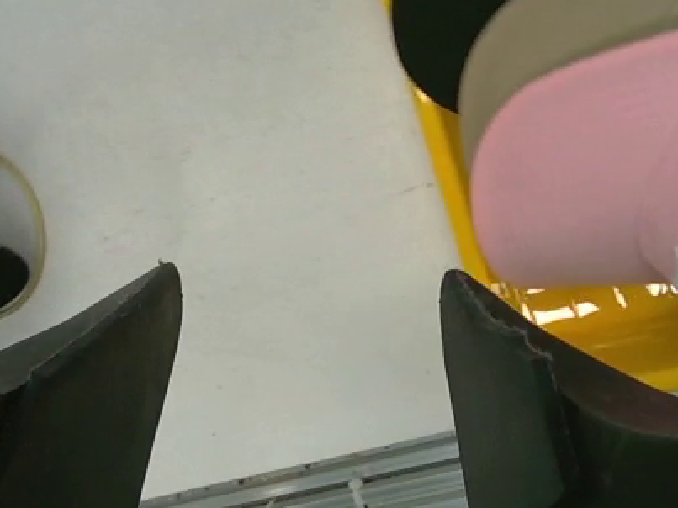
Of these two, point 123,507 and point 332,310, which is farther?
point 332,310

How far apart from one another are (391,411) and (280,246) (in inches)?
5.26

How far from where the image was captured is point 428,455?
44.7 cm

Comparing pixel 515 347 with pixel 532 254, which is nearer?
pixel 515 347

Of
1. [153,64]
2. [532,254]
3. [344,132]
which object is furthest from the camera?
[153,64]

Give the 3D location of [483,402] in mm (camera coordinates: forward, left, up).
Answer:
(111, -24, -25)

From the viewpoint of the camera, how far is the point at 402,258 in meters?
0.427

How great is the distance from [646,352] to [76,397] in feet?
1.088

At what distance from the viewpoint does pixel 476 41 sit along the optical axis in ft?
1.005

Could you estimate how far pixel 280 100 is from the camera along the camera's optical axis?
0.435 metres

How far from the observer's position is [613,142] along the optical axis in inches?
10.70

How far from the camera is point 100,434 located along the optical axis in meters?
0.102

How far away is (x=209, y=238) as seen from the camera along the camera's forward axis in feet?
1.541

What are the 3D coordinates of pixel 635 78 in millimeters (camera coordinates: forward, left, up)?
(261, -120, 71)

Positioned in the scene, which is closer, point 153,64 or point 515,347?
point 515,347

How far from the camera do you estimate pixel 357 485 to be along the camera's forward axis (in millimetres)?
467

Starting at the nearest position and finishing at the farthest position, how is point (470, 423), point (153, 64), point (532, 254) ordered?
point (470, 423), point (532, 254), point (153, 64)

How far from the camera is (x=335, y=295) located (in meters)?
0.446

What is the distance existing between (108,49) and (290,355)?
0.257m

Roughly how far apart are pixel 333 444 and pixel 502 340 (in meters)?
0.385

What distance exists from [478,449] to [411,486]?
363 millimetres

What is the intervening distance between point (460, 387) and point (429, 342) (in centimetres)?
30.4

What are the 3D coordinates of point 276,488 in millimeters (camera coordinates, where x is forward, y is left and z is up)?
(489, 45, -170)
